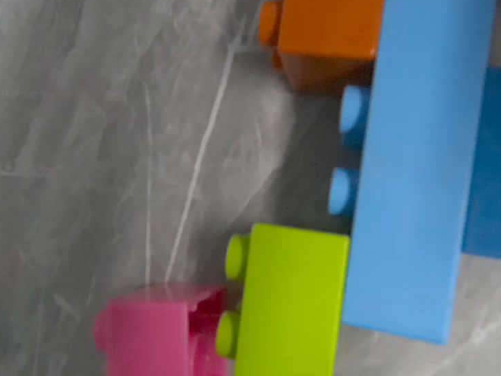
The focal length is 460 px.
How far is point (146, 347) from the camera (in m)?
0.099
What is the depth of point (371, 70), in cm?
9.4
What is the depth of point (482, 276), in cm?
10.9
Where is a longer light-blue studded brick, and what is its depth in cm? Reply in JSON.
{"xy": [421, 135], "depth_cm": 8.4}
